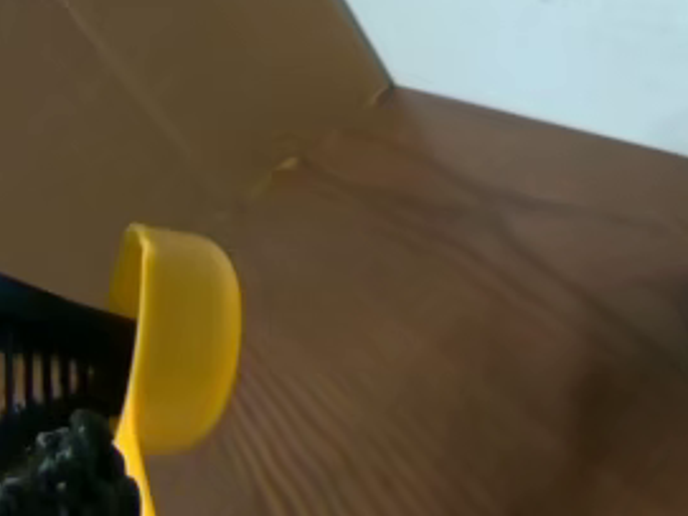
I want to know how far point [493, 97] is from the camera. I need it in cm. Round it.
72 cm, roughly.

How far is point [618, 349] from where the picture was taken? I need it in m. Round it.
It's 0.44 m away.

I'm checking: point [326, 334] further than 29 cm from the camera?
yes

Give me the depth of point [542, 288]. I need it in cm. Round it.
It's 52 cm away.

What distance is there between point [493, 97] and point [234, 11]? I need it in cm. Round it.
It comes to 27 cm.

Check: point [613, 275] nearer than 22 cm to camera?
no

